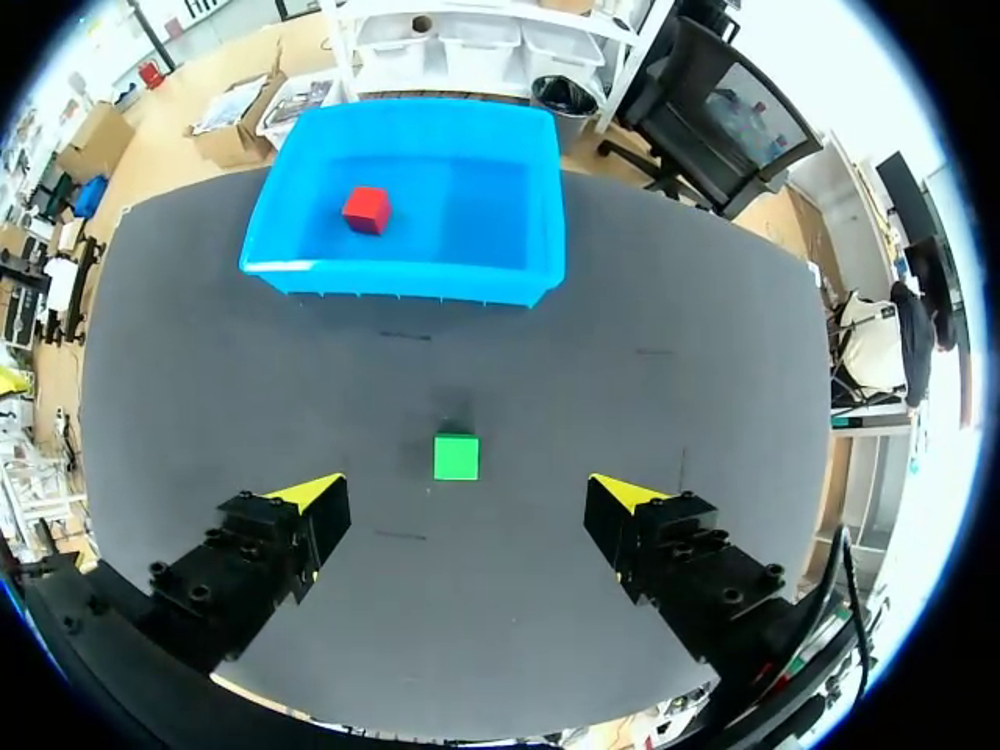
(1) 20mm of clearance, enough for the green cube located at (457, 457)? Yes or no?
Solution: no
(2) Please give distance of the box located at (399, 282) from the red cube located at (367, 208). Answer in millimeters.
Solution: 77mm
